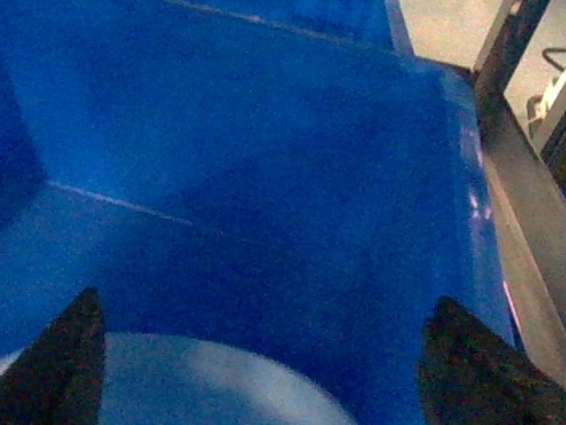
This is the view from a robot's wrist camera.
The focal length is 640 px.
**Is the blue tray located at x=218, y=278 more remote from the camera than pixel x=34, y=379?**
yes

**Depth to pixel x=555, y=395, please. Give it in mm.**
~84 millimeters

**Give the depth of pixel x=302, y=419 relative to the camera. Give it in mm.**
~340 millimeters

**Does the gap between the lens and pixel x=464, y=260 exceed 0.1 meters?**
yes

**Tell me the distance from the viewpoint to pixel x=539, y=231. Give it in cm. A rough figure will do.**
~63 centimeters

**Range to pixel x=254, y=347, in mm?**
~396 millimeters

